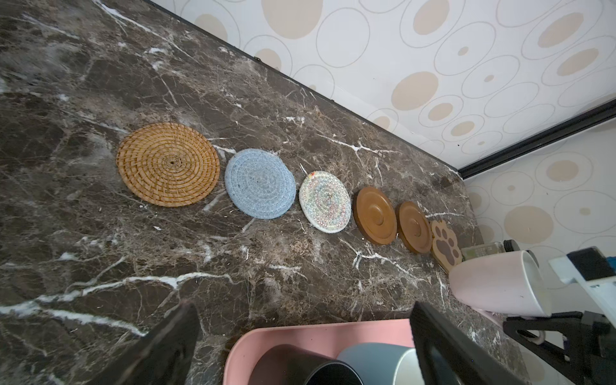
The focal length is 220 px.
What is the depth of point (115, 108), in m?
0.256
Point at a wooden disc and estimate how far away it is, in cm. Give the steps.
Location: (375, 215)
Edges: (361, 189), (389, 243)
Size in the image = sqrt((389 - 361)^2 + (243 - 189)^2) = 61 px
Real size: about 11.0 cm
Depth = focal length * real size / size in the image = 220 * 11.0 / 61 = 39.7 cm
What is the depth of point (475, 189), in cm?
75.7
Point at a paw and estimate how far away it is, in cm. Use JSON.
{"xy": [444, 246], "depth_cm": 51.1}
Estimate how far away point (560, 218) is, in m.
0.582
